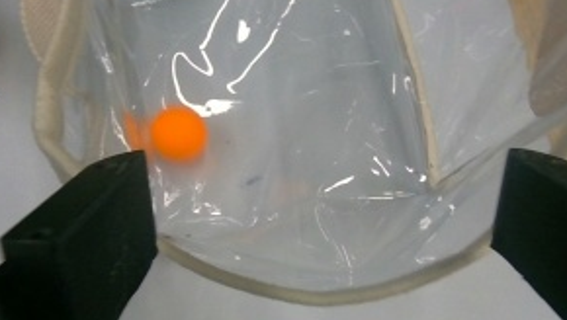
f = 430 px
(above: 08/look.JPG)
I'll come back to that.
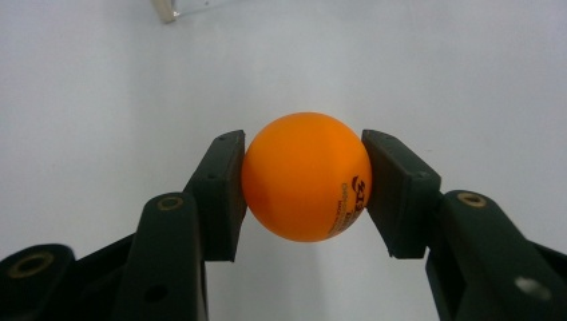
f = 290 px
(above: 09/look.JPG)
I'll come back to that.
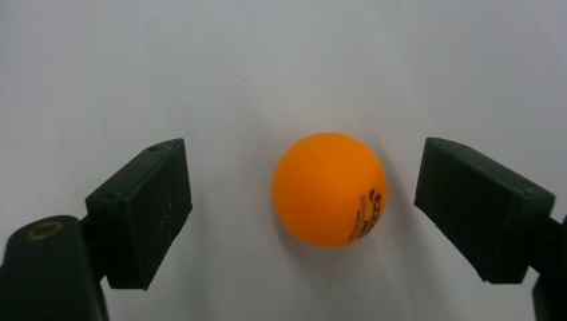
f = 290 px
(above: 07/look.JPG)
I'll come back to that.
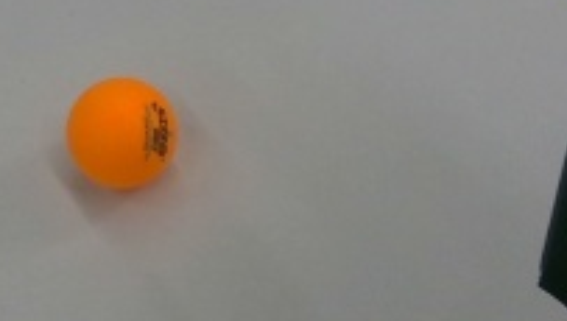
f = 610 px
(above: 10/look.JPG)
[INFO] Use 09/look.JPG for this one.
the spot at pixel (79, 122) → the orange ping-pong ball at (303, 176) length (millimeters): 200
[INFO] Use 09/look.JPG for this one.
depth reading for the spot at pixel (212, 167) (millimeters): 82
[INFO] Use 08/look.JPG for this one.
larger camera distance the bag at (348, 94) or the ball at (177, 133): bag
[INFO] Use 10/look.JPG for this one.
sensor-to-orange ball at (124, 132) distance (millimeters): 199
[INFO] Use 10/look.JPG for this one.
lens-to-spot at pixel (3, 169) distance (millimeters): 222
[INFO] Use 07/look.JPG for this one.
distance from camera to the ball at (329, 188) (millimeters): 87
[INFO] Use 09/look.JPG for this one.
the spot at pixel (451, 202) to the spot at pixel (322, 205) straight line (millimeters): 33
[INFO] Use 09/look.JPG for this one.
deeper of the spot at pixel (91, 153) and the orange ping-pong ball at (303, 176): spot at pixel (91, 153)
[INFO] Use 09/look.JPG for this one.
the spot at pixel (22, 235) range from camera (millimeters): 203
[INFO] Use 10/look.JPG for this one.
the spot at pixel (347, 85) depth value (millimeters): 274
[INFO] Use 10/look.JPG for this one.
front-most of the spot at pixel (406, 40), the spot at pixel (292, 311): spot at pixel (292, 311)
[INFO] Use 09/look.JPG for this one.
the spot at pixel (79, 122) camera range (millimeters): 209
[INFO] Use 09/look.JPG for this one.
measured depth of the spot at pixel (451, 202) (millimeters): 71
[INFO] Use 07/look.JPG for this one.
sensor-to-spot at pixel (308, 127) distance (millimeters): 129
